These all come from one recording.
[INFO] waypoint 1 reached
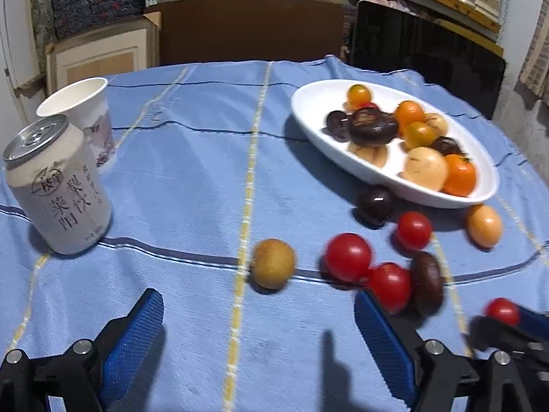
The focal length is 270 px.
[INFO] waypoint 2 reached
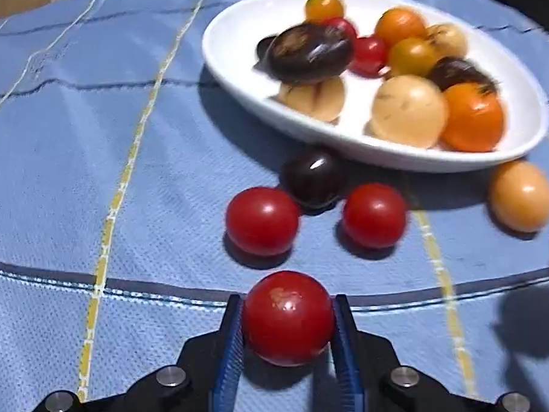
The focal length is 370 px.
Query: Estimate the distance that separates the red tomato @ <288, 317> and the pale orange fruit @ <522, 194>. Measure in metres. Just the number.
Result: 0.147
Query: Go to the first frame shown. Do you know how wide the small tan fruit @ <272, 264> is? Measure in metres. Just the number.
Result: 0.026
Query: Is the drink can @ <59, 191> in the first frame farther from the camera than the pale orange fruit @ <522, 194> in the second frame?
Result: No.
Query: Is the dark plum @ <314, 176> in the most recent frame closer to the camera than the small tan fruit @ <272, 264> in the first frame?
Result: No.
